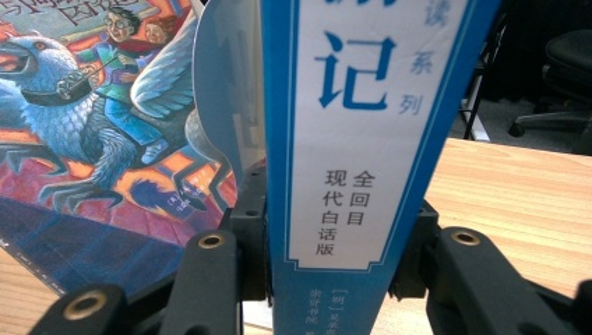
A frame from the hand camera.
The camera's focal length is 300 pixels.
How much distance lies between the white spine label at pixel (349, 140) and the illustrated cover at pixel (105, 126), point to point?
17 cm
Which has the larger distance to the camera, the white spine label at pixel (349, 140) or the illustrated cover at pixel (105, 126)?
the illustrated cover
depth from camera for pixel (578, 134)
156 cm
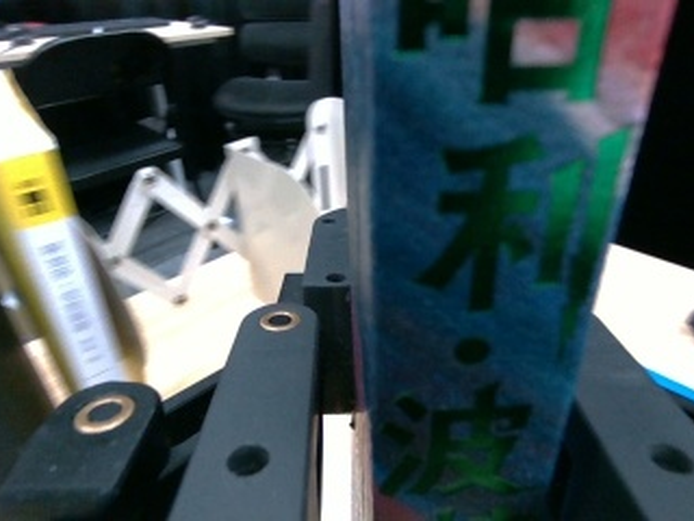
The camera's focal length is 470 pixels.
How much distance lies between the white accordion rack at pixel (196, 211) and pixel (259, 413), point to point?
30 cm
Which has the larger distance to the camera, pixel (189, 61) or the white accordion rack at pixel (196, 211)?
pixel (189, 61)
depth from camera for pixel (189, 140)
204 cm
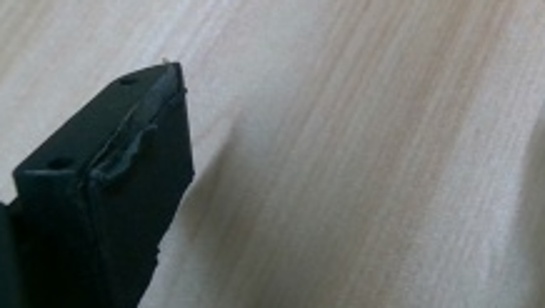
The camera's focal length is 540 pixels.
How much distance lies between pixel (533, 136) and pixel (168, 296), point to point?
7 cm
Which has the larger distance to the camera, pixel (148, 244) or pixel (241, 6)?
pixel (241, 6)
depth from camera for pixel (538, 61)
10 cm
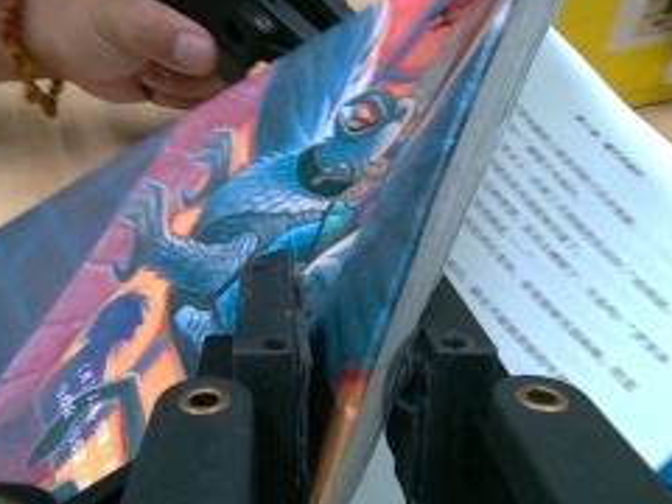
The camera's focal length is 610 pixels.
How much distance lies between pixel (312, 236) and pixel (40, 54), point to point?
24 cm
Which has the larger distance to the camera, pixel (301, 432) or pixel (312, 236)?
pixel (312, 236)
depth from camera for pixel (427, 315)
8 cm
